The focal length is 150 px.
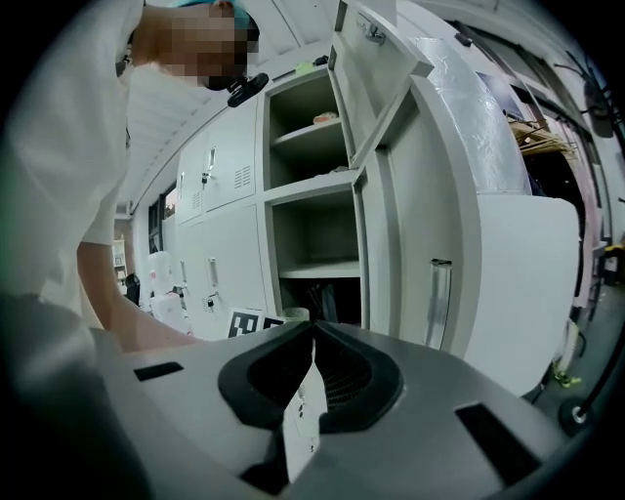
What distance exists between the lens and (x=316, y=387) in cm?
37.0

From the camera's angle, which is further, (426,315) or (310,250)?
(310,250)

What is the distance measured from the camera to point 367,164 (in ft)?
0.677

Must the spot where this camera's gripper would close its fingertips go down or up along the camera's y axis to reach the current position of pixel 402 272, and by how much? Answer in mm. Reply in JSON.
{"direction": "up", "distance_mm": 23}

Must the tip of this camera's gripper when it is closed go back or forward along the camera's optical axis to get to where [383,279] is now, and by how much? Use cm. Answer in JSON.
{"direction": "forward", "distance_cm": 9.7}

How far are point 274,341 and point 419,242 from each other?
15.2cm

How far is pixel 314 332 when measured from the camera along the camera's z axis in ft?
0.323

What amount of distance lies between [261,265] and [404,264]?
0.355m

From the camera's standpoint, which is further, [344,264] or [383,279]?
[344,264]

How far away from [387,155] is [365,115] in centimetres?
11.6

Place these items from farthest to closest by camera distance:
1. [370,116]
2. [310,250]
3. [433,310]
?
[310,250] → [370,116] → [433,310]

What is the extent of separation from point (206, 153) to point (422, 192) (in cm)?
75.3

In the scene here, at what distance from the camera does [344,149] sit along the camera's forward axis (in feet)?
1.621

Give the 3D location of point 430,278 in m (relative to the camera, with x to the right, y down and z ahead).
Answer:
(0.106, 0.027, 0.113)

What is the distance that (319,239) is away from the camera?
0.759m

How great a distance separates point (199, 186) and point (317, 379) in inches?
32.71

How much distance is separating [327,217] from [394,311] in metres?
0.614

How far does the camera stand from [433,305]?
0.106 metres

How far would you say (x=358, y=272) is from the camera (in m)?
0.372

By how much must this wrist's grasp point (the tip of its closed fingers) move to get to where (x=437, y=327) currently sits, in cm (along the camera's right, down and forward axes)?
(11.2, 1.3, -1.3)

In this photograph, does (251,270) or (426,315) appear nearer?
(426,315)

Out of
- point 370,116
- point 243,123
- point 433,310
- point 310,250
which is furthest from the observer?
point 310,250

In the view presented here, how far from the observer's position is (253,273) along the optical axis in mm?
416

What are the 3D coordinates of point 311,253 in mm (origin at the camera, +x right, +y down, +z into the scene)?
(-13, 21, 764)

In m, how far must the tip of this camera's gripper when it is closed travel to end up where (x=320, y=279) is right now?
0.367

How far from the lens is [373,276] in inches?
11.29

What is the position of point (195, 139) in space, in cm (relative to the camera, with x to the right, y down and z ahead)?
(-58.9, -55.2, 51.9)
